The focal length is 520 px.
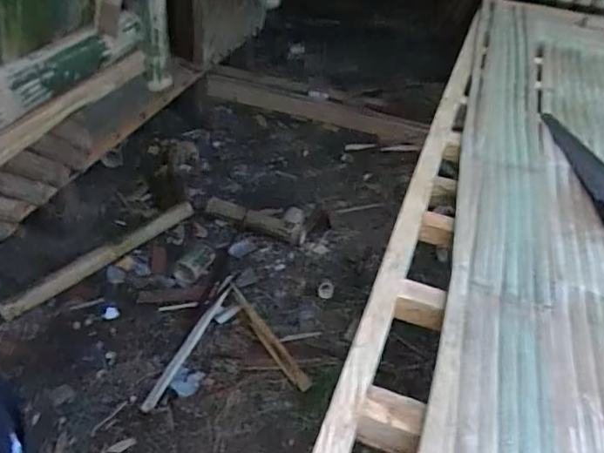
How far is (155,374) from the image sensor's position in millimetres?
1519

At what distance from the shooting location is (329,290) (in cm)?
181.9

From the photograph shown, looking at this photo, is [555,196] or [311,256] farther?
[311,256]

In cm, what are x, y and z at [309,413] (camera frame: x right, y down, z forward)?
(2.1, 51.9, 145.3)

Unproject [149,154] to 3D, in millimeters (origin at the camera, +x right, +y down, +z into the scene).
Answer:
(-674, -318, 2314)

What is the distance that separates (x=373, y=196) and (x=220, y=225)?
0.704 meters

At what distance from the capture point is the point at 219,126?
2524 millimetres

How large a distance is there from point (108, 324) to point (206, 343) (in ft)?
1.069

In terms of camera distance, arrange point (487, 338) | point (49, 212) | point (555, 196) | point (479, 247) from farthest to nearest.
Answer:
1. point (49, 212)
2. point (555, 196)
3. point (479, 247)
4. point (487, 338)

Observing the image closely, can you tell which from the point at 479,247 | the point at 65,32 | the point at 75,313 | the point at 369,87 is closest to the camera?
the point at 479,247

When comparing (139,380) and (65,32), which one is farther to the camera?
(139,380)

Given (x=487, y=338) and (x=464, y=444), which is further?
(x=487, y=338)

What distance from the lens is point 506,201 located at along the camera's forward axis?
98.4 centimetres

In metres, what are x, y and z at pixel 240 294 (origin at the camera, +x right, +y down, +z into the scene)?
(-0.206, 0.227, 1.764)

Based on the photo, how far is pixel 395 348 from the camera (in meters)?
1.658

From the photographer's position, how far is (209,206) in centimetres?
204.8

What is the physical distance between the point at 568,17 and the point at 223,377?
167.5cm

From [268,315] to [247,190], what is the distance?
66.1 centimetres

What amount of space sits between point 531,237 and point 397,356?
0.857 metres

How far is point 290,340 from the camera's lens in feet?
5.416

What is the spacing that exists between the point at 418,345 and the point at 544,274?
34.98 inches

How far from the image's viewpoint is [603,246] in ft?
2.928

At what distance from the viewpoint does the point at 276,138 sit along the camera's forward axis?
8.191ft
